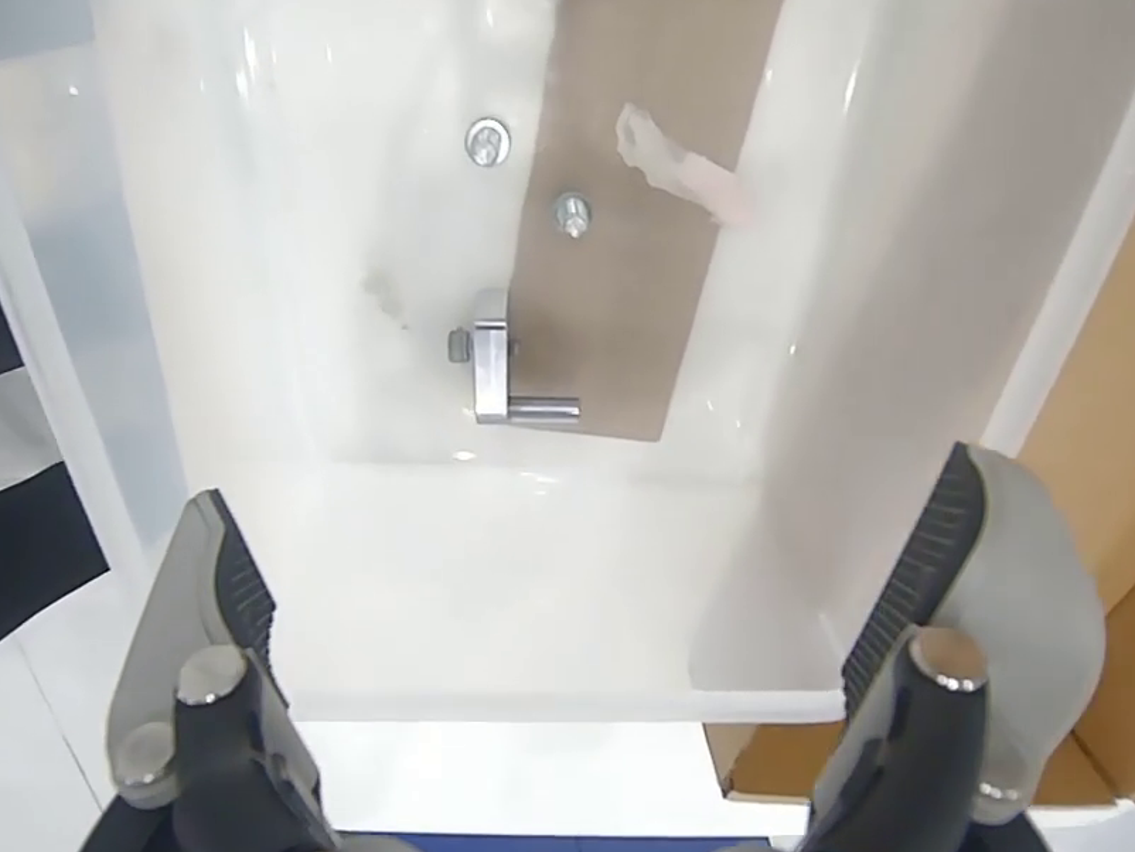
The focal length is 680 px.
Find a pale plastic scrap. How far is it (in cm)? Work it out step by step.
Location: (681, 167)
Edges: (616, 127), (748, 217)
Apparent size = √((748 - 616)² + (217 - 127)²) = 160 px
True size ≈ 4.9 cm
Distance from the camera = focal length × true size / apparent size = 680 × 4.9 / 160 = 20.8 cm
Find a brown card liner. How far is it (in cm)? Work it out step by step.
Location: (674, 64)
Edges: (553, 39), (756, 95)
Apparent size = √((756 - 553)² + (95 - 39)²) = 211 px
True size ≈ 5.8 cm
Distance from the camera = focal length × true size / apparent size = 680 × 5.8 / 211 = 18.7 cm
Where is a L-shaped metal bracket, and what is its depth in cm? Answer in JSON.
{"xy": [496, 380], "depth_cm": 21.5}
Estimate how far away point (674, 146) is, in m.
0.20
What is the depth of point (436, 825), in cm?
41.3
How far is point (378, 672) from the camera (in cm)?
19.1
